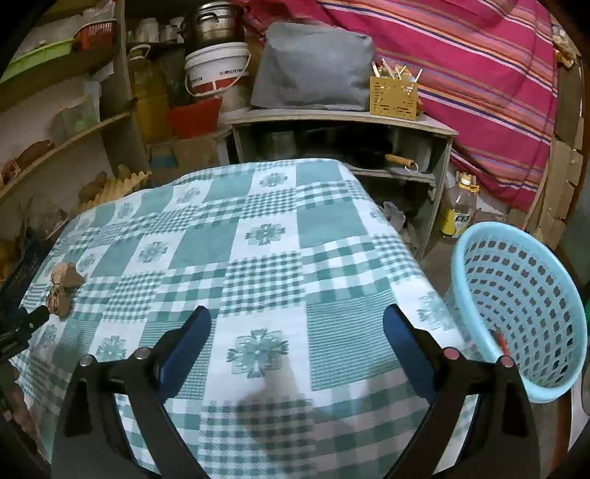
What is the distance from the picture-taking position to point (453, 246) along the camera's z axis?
918 mm

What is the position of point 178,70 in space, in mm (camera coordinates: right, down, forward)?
(-571, -834, 751)

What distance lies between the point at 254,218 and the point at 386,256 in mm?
178

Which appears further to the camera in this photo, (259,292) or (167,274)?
(167,274)

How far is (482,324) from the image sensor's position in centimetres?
12.4

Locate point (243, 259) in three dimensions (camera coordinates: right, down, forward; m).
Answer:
(-0.057, 0.020, 0.243)

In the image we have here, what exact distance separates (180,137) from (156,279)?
702 mm

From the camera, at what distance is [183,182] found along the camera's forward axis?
0.401m

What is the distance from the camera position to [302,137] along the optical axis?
2.758 feet

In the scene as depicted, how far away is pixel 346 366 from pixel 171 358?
0.123m

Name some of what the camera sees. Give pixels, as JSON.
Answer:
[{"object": "perforated light-blue plastic basket", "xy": [524, 306]}]

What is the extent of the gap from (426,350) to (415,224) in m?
0.954

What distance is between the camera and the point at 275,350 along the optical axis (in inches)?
6.34

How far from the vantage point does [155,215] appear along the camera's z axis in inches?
13.44

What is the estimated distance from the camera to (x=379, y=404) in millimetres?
118

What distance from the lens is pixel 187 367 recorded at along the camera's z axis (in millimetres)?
79

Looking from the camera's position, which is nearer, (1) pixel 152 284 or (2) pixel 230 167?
(1) pixel 152 284

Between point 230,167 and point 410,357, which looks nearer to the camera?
point 410,357
